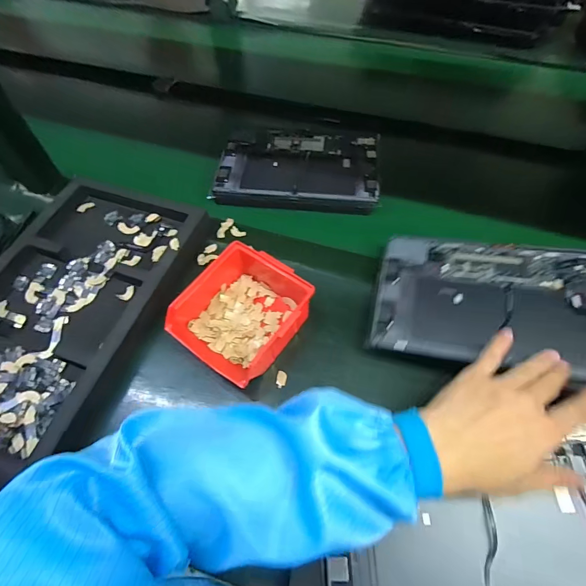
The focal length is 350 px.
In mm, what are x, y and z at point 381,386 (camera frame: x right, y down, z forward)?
(99, 106, 395)

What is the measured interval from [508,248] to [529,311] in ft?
0.306

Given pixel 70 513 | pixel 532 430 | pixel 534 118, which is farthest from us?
pixel 534 118

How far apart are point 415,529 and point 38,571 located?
279mm

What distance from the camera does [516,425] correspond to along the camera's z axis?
0.264 meters

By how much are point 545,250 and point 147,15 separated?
4.578ft

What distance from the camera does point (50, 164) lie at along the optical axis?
1.777 feet

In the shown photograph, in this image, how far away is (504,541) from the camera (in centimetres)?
29.0

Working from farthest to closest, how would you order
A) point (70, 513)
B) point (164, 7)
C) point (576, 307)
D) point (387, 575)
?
point (164, 7) > point (576, 307) > point (387, 575) > point (70, 513)

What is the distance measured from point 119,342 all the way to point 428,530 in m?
0.359

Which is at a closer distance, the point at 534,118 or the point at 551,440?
the point at 551,440

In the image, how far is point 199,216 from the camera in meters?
0.487

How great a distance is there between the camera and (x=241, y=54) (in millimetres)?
970

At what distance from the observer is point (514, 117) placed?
91.1 cm

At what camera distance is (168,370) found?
1.390 feet

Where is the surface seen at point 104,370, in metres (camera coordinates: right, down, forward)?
(-0.206, 0.084, 0.382)

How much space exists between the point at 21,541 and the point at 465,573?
0.318 m

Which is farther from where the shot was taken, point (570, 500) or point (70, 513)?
point (570, 500)

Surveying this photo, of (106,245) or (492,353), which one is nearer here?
(492,353)

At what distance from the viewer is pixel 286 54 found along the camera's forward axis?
1.003 meters

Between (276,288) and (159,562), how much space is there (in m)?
0.311

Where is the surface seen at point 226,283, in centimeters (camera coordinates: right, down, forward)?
(-8.6, -1.2, 45.7)

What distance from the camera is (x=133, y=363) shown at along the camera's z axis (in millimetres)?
428
